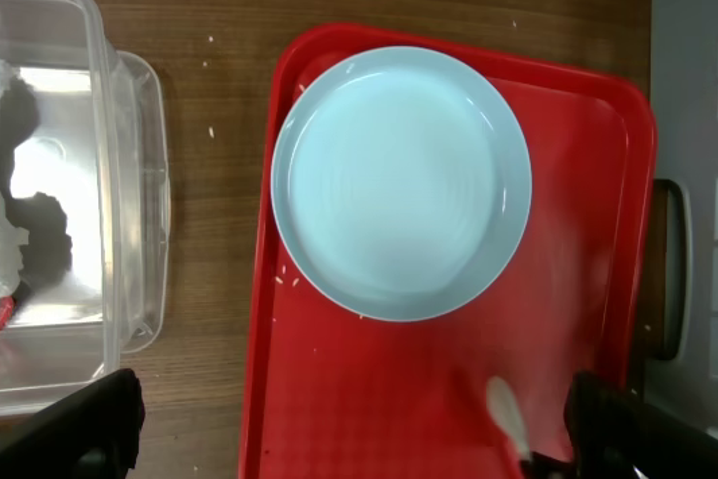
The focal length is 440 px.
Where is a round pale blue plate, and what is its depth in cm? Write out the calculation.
Location: (400, 181)
Opposite edges: (401, 47), (401, 320)
Size in the image = 320 - 47 = 273 px
Physical size ≈ 19.1 cm
Depth = focal length × physical size / size in the image = 440 × 19.1 / 273 = 30.8 cm
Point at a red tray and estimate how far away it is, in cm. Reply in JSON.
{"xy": [361, 383], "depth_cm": 32.3}
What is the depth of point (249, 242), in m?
0.30
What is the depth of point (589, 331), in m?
0.36
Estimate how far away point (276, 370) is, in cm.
30.9
